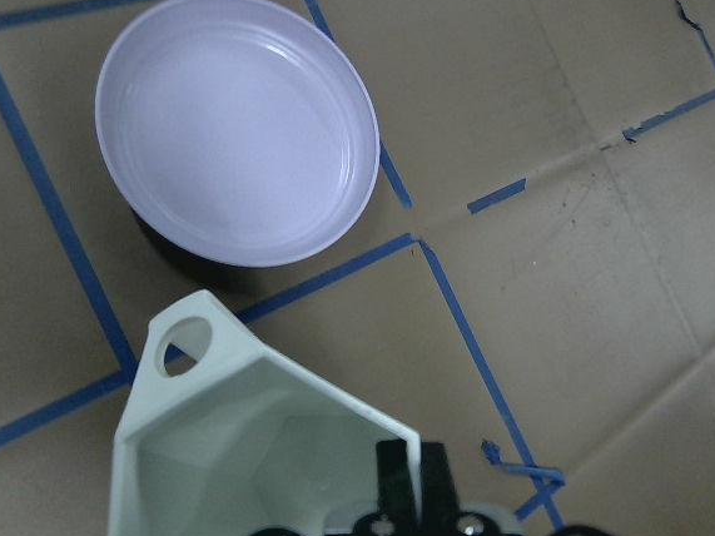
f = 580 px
camera proximity point [297, 373] vs point [103, 97] = point [297, 373]
